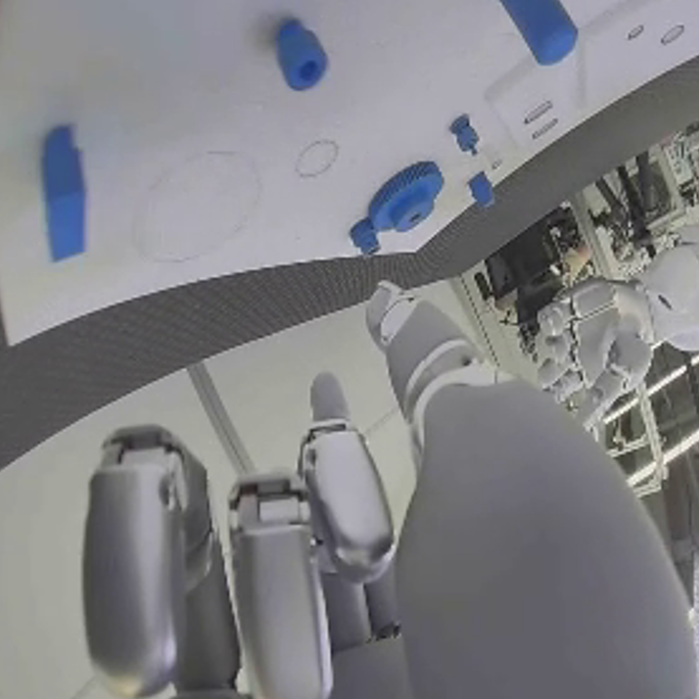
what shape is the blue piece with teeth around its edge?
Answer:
it's round like a disc, with a raised hub in the middle.
Estimate the distance between the camera and the point at column 432, row 150. [metres] Return JSON.
Answer:
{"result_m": 0.231}
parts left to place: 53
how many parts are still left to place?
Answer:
there are 53 parts left to place.
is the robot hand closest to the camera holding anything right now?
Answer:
no, it looks empty.
Quick one: depth of the point at column 584, row 87 in metres? Return JSON.
Answer:
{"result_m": 0.203}
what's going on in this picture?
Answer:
a grey robot hand is near a white surface with several blue plastic parts on it, with another robot hand and some equipment in the background.
How much distance separates the camera from the gear near column 407, row 205 in metres? Return JSON.
Answer:
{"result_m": 0.252}
Is it more than 0.36 meters from the camera to the point at column 288, row 147? Return JSON.
Answer:
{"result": false}
